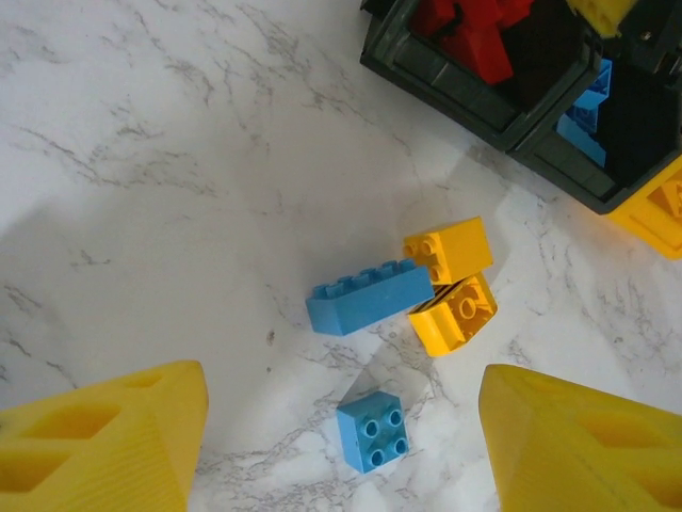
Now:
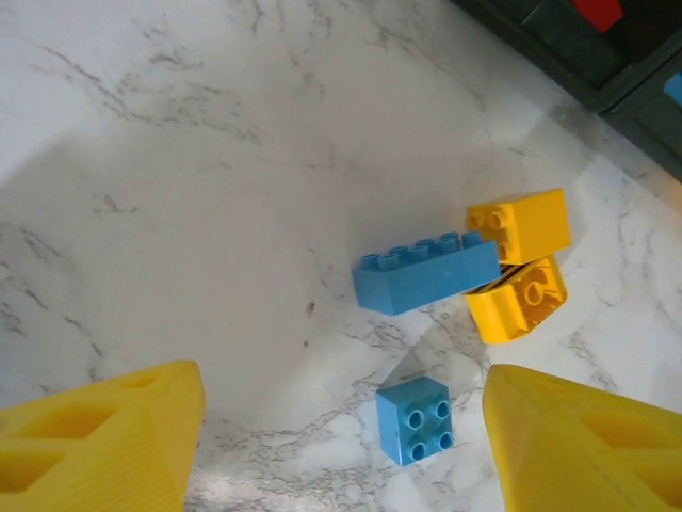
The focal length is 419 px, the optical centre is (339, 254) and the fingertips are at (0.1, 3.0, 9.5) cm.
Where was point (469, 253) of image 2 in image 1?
[404, 277]
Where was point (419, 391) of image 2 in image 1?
[374, 404]
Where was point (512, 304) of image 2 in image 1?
[448, 319]
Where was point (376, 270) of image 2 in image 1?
[325, 298]
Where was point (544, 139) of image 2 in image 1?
[465, 175]
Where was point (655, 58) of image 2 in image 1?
[541, 106]
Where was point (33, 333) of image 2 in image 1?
[17, 378]
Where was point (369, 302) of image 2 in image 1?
[322, 327]
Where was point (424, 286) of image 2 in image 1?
[367, 308]
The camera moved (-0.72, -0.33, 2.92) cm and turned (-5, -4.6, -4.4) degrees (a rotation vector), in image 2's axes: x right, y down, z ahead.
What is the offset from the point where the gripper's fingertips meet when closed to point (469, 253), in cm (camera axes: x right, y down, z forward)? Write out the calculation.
Match in image 1: (404, 277)
Lens distortion: small
With the camera's turn undone = (404, 277) rotated by (5, 4.6, 4.4) degrees = (438, 247)
Parallax in x = 438 - 469 = -31 px
Pixels from centre = 438 - 339 = 99 px
Depth = (focal length * move right - pixels from centre * move ahead) / parallax = (419 * (-0.72) - 99 * 2.92) / (-31) = (-301.68 - 289.08) / (-31) = -590.76 / (-31) = 19.1 cm
Right of the camera = (x - centre x) * depth / focal length = (469 - 339) * 19.1 / 419 = 5.9 cm
Down from the camera = (y - centre y) * depth / focal length = (253 - 254) * 19.1 / 419 = 0.0 cm
From the fingertips = (right, down, depth) - fingertips = (5.9, 0.0, 19.1) - (0.1, 3.0, 9.5) = (5.8, -3.0, 9.6) cm
Between the fingers? no
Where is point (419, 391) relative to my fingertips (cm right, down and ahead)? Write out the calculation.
Match in image 1: (374, 404)
Lens distortion: small
With the camera's turn undone = (374, 404) rotated by (5, 4.6, 4.4) degrees = (397, 368)
Parallax in y = 368 - 391 = -23 px
Pixels from centre = 368 - 254 = 114 px
Depth = (focal length * move down - pixels from centre * move ahead) / parallax = (419 * (-0.33) - 114 * 2.92) / (-23) = (-138.27 - 332.88) / (-23) = -471.15 / (-23) = 20.5 cm
Right of the camera = (x - centre x) * depth / focal length = (419 - 339) * 20.5 / 419 = 3.9 cm
Down from the camera = (y - centre y) * depth / focal length = (391 - 254) * 20.5 / 419 = 6.7 cm
From the fingertips = (right, down, depth) - fingertips = (3.9, 6.7, 20.5) - (0.1, 3.0, 9.5) = (3.8, 3.7, 11.0) cm
Between the fingers? no
